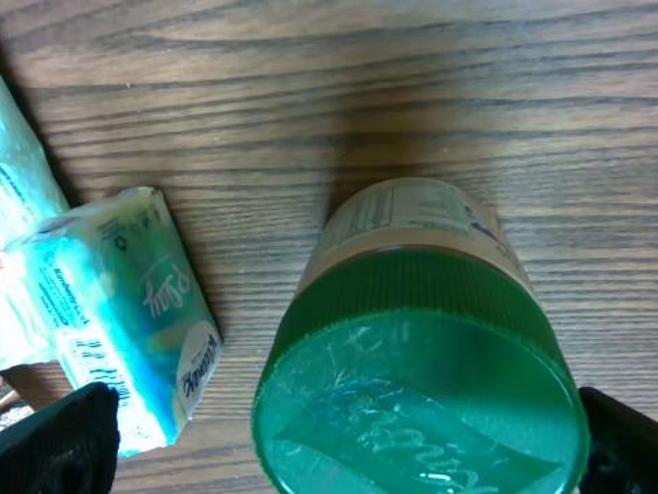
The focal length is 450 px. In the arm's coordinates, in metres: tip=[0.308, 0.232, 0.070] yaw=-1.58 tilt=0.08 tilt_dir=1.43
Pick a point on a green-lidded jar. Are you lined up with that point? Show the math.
Green-lidded jar: pixel (418, 384)
Where the gripper would land: (351, 408)
Error right in the picture ≈ 0.013 m
Error up in the picture ≈ 0.015 m
Picture right, in the arm's axes = (cos(yaw), sin(yaw)) = (cos(-1.58), sin(-1.58)) = (-0.009, -1.000)
Picture up, in the arm's axes = (-sin(yaw), cos(yaw)) = (1.000, -0.009)
Move = error right · picture right + error up · picture up = 0.013 · (-0.009, -1.000) + 0.015 · (1.000, -0.009) = (0.015, -0.013) m
Goal = tip + move = (0.308, 0.232) + (0.015, -0.013) = (0.323, 0.219) m
Length of the move = √(0.015² + (-0.013)²) = 0.01985 m
Lined up (within 0.02 m)? 0.01985 < 0.02, so yes
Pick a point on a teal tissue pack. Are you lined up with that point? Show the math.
Teal tissue pack: pixel (125, 330)
Where the gripper would land: (351, 408)
Error right in the picture ≈ -0.070 m
Error up in the picture ≈ -0.005 m, ignoring height (the point only appears above the landing spot because of the viewpoint)
Picture right, in the arm's axes = (cos(yaw), sin(yaw)) = (cos(-1.58), sin(-1.58)) = (-0.009, -1.000)
Picture up, in the arm's axes = (-sin(yaw), cos(yaw)) = (1.000, -0.009)
Move = error right · picture right + error up · picture up = -0.070 · (-0.009, -1.000) + (-0.005) · (1.000, -0.009) = (-0.004, 0.070) m
Goal = tip + move = (0.308, 0.232) + (-0.004, 0.070) = (0.304, 0.302) m
Length of the move = √((-0.004)² + 0.070²) = 0.070 m
Lined up (within 0.02 m)? 0.070 ≥ 0.02, so no
